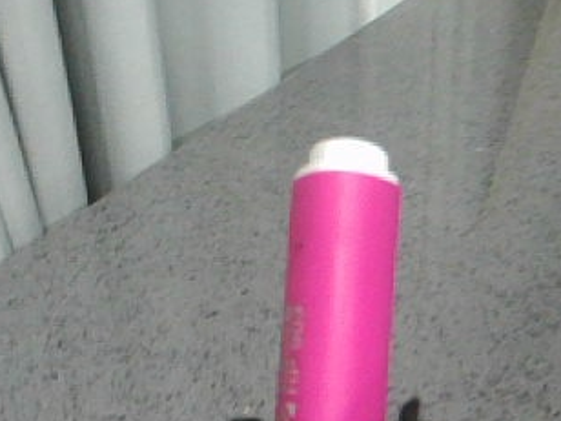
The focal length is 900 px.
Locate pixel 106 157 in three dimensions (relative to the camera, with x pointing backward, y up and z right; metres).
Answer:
(-0.533, 0.031, -0.101)

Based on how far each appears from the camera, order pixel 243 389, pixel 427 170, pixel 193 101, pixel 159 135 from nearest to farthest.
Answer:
pixel 243 389 → pixel 427 170 → pixel 159 135 → pixel 193 101

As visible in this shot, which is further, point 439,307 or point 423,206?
point 423,206

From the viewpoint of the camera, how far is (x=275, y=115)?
0.55 m

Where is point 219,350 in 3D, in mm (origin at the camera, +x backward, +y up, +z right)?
(-372, -58, -25)

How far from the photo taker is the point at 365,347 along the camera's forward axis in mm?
108

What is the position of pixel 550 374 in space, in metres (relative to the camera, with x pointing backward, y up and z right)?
(-0.348, -0.065, 0.107)

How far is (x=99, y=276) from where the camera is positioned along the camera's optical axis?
0.42 m

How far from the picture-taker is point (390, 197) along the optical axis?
116 mm

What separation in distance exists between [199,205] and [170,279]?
6.5 centimetres

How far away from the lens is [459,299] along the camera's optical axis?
1.285ft

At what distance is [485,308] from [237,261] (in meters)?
0.12

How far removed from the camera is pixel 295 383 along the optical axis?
0.11 m

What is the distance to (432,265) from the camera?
41.4 centimetres

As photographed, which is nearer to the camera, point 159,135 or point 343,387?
point 343,387

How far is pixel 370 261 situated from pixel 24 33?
37.9 cm

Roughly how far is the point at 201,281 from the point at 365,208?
0.31 meters

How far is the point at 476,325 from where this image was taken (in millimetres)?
376

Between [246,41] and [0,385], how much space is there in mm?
297

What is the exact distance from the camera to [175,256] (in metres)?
0.43

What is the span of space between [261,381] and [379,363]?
0.25 metres

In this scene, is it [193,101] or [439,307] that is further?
[193,101]

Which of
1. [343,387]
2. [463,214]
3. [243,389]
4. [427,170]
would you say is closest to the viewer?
[343,387]
